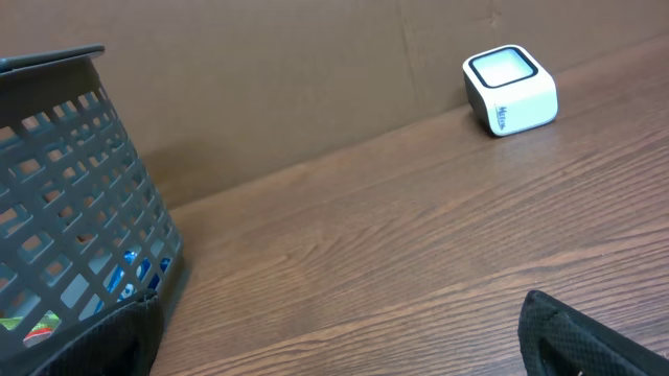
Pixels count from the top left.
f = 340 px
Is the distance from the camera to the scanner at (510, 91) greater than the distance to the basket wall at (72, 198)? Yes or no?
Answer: Yes
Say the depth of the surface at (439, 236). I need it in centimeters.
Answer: Roughly 35 cm from the viewpoint.
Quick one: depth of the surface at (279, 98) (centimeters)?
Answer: About 60 cm.
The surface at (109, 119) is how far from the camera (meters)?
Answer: Approximately 0.35 m.
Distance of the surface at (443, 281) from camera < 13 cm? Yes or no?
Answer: No
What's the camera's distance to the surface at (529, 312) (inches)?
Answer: 3 in.
